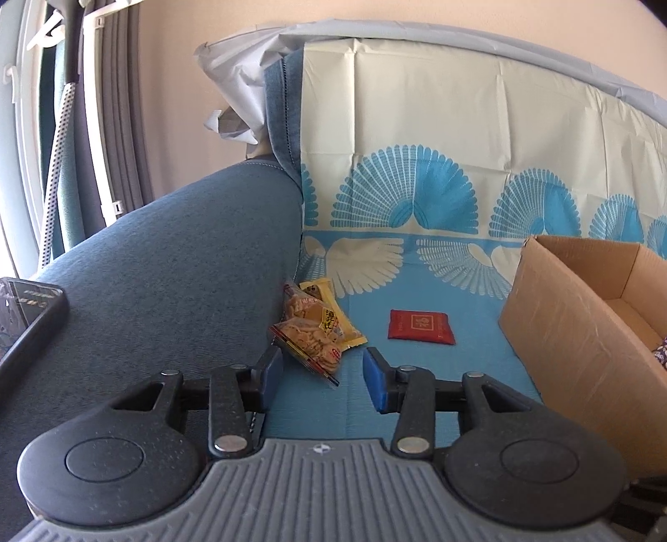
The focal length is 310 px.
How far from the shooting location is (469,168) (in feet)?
1.661

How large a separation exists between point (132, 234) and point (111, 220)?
1.453 feet

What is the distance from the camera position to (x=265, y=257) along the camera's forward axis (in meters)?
0.286

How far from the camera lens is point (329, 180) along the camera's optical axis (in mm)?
520

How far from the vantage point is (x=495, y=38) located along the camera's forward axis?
45.8cm

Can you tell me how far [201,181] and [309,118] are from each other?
0.233 metres

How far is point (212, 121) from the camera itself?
0.577 m

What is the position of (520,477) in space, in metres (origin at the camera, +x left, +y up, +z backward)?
(-0.040, -0.041, -0.044)

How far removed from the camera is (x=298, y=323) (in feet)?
1.018

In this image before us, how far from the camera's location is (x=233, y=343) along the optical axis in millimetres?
191

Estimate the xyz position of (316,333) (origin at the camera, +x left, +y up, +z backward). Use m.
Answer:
(0.008, -0.056, -0.313)

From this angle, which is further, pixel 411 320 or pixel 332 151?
pixel 332 151

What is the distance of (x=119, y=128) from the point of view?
23.44 inches

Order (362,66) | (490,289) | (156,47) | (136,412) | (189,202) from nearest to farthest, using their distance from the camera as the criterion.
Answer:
(136,412)
(189,202)
(490,289)
(362,66)
(156,47)

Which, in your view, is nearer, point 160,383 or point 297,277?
point 160,383

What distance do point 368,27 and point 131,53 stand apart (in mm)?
642

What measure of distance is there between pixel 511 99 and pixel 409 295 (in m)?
0.473

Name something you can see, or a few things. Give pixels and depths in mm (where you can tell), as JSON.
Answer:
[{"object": "yellow packet", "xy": [348, 332], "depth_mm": 344}, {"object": "phone", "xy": [29, 317]}, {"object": "flat red packet", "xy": [421, 327], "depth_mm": 364}]
